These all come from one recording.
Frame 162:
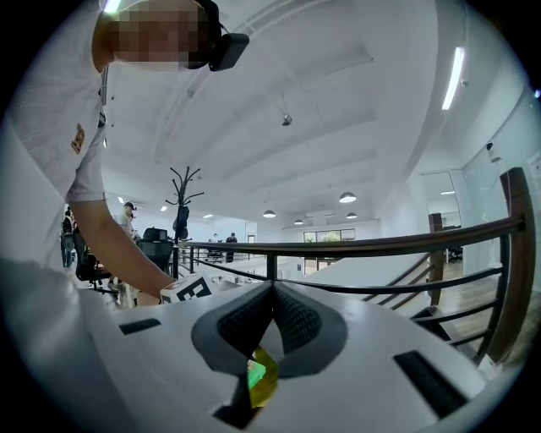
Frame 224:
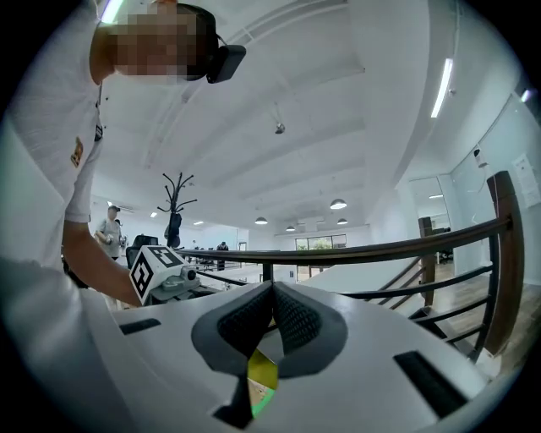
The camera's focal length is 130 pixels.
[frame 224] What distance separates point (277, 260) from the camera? It's roughly 2.6 ft from the lens.
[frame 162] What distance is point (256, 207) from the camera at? Around 26.3 ft.
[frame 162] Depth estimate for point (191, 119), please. 8.8 ft.
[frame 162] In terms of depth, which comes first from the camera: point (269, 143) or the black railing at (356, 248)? Looks like the black railing at (356, 248).
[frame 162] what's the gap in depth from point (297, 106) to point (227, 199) It's 15.9 ft deeper.
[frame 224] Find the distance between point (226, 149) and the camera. Looks like 12.6 ft.
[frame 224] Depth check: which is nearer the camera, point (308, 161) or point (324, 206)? Point (308, 161), I think.
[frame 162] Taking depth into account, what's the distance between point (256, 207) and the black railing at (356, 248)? Straight line: 25.1 ft.
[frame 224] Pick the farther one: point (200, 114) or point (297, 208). Point (297, 208) is further.
